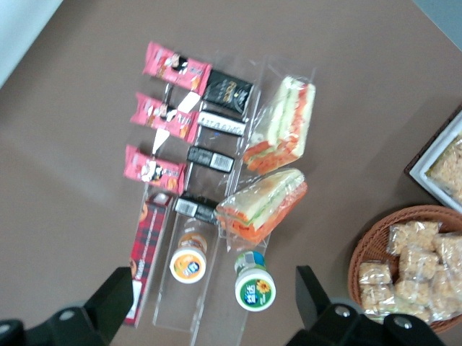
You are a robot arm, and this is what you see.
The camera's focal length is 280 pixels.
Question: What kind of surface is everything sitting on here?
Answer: Everything sits on a plain, smooth grayish-brown surface.

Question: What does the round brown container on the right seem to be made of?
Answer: It seems to be made of woven wicker or a similar material.

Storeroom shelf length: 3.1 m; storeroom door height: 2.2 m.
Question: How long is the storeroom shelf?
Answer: 3.1 m

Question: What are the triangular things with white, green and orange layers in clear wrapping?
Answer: Wrapped sandwiches

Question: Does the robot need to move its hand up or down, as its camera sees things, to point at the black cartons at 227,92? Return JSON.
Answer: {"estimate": "up"}

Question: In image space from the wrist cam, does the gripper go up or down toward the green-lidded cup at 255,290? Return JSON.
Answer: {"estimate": "down"}

